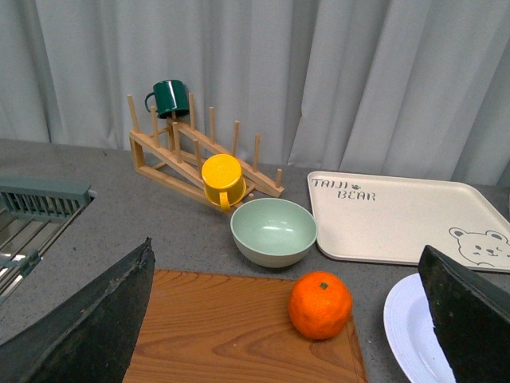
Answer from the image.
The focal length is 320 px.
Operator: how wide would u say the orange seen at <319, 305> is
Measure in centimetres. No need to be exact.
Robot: I'd say 8 cm.
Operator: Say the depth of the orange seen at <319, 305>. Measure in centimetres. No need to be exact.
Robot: Estimated at 36 cm.
